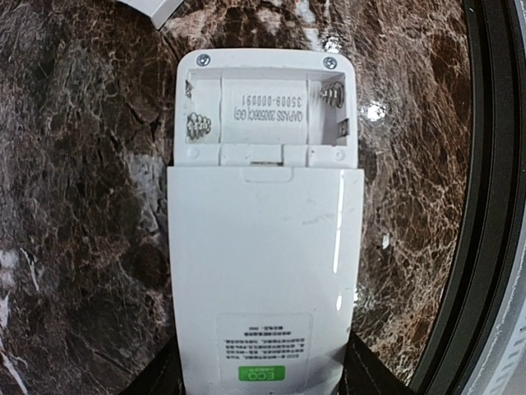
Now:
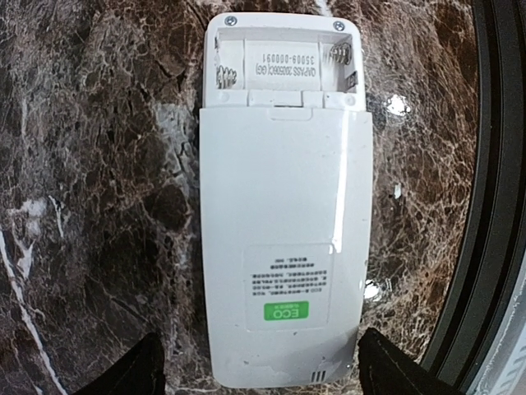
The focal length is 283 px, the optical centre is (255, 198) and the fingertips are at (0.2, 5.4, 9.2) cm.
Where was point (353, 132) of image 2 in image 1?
[340, 194]
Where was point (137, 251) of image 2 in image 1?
[117, 308]
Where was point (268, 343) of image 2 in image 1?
out of view
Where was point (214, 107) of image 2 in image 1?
[182, 165]
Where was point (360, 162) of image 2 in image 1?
[347, 228]
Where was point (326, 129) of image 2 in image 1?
[308, 192]
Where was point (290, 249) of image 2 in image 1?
[265, 318]
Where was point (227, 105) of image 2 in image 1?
[196, 164]
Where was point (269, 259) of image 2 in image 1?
[243, 327]
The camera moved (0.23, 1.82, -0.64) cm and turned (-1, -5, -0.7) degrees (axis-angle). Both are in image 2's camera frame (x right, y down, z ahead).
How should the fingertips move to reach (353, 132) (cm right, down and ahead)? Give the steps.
In image 1: (340, 194)
Lens distortion: small
With the camera's turn undone = (340, 194) rotated by (1, 5, 0.7) degrees = (368, 190)
Parallax in y = 190 - 132 = 58 px
Pixels from centre = 190 - 198 = -8 px
Depth = (focal length × move down - pixels from centre × move ahead) / parallax = (283 × 1.82 - (-8) × (-0.64)) / 58 = (515.06 - 5.12) / 58 = 509.94 / 58 = 8.8 cm
Right of the camera ≈ 3.2 cm
Down from the camera ≈ -2.2 cm
Offset = (right, down, depth) - fingertips = (3.2, -2.2, 8.8) - (0.2, 5.4, 9.2) = (3.0, -7.6, -0.4) cm
Between the fingers? no
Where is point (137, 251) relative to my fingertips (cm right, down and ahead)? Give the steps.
In image 1: (117, 308)
Lens distortion: too large to triangulate
Depth by eye ≈ 10.2 cm
Right of the camera ≈ -4.6 cm
Down from the camera ≈ 2.0 cm
Offset = (right, down, depth) - fingertips = (-4.6, 2.0, 10.2) - (0.2, 5.4, 9.2) = (-4.8, -3.4, 1.0) cm
Between the fingers? no
